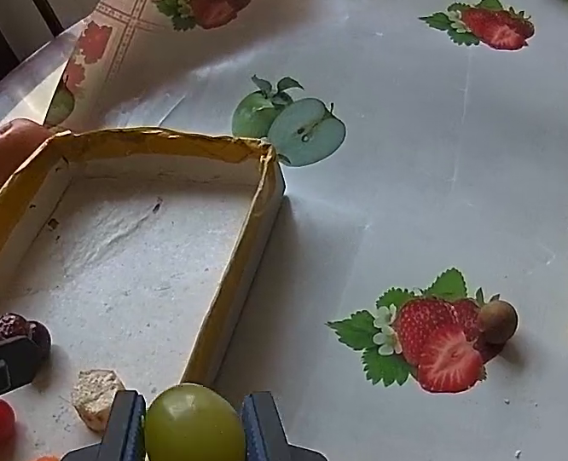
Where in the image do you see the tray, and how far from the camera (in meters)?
(226, 281), 0.261 meters

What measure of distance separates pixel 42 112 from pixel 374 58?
40.0 centimetres

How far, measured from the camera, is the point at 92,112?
448mm

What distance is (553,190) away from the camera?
12.02 inches

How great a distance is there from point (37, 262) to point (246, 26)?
27.1 centimetres

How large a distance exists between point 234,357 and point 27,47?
1204mm

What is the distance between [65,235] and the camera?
1.183 feet

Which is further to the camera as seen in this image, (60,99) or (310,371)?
(60,99)

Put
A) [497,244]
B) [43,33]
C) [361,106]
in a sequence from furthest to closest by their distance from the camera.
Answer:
[43,33], [361,106], [497,244]

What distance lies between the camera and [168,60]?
45.5 centimetres

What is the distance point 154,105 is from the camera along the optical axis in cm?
43.3

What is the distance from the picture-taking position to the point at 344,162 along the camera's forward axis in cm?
35.4

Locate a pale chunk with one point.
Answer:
[96, 396]

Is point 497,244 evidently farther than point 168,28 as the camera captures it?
No

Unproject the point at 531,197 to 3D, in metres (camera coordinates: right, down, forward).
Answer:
(0.157, -0.023, 0.306)

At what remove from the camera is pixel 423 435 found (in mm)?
232

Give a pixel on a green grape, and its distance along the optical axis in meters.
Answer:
(194, 435), 0.105 meters

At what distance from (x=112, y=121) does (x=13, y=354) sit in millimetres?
307

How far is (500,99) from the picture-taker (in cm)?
34.7

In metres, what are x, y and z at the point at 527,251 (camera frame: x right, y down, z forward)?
(0.144, 0.010, 0.287)
